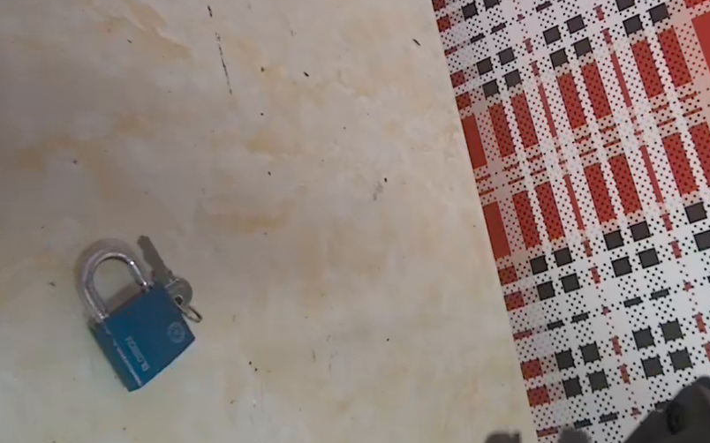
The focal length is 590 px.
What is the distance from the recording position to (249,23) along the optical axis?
18.75 inches

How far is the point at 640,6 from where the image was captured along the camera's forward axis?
0.637 meters

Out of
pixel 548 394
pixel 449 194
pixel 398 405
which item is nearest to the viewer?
pixel 398 405

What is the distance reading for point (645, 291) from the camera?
64.4 centimetres

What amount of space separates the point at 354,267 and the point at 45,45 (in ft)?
0.788

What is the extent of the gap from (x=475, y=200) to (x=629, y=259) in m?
0.193

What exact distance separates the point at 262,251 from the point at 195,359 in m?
0.079

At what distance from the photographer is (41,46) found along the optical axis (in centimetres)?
35.4

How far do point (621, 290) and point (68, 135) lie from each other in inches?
21.88

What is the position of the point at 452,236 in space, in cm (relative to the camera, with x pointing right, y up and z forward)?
(10.3, -1.5, 62.8)

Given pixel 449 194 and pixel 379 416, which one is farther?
pixel 449 194

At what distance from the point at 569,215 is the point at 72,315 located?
1.734 ft

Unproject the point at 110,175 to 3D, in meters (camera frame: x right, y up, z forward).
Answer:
(-0.121, 0.026, 0.367)

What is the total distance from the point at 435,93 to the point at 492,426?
0.336 meters

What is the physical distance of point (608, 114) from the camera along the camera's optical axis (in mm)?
664

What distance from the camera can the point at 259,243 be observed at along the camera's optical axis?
432 millimetres

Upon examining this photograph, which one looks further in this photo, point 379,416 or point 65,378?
point 379,416

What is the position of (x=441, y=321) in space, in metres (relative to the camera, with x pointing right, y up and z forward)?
(0.082, -0.086, 0.569)

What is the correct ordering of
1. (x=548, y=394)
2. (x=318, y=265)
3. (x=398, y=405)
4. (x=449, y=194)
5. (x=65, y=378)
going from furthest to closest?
(x=548, y=394)
(x=449, y=194)
(x=398, y=405)
(x=318, y=265)
(x=65, y=378)

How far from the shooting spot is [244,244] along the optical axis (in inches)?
16.60

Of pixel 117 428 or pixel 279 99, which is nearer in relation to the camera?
pixel 117 428

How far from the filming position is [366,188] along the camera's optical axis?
53.5cm

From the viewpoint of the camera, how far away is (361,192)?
527 millimetres
